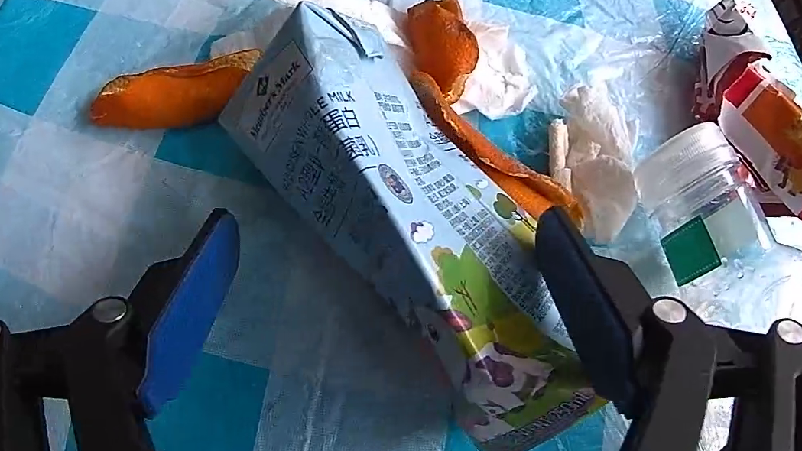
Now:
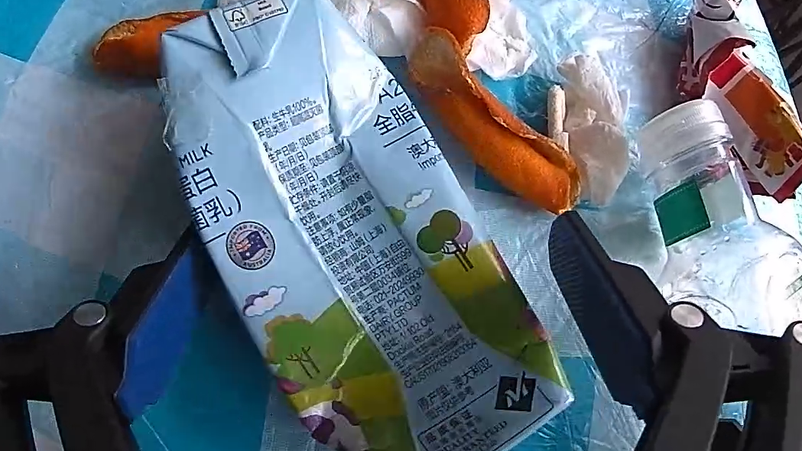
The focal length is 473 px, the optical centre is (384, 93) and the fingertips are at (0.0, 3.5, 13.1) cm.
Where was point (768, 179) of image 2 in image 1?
[792, 198]
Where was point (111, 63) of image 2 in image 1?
[107, 117]
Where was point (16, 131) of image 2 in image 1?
[22, 179]
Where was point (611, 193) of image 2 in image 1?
[616, 230]
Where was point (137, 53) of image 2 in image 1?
[131, 106]
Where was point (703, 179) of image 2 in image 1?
[712, 208]
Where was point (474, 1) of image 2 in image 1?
[461, 42]
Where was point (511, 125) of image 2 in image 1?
[499, 165]
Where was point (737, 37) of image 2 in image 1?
[751, 50]
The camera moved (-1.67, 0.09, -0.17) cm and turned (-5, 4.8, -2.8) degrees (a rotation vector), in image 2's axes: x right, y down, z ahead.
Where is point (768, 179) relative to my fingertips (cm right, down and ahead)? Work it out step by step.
In image 1: (792, 198)
Lens distortion: too large to triangulate
Estimated depth ≈ 15.9 cm
Right of the camera ≈ 17.5 cm
Down from the camera ≈ 3.9 cm
Offset = (right, down, depth) - fingertips = (17.5, 3.9, 15.9) - (0.0, 3.5, 13.1) = (17.5, 0.4, 2.8) cm
Between the fingers? no
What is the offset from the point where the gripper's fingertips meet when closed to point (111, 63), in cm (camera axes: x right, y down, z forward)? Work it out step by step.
In image 1: (107, 117)
Lens distortion: too large to triangulate
Estimated depth ≈ 12.9 cm
Right of the camera ≈ -8.5 cm
Down from the camera ≈ -0.9 cm
Offset = (right, down, depth) - fingertips = (-8.5, -0.9, 12.9) - (0.0, 3.5, 13.1) = (-8.5, -4.4, -0.2) cm
Between the fingers? no
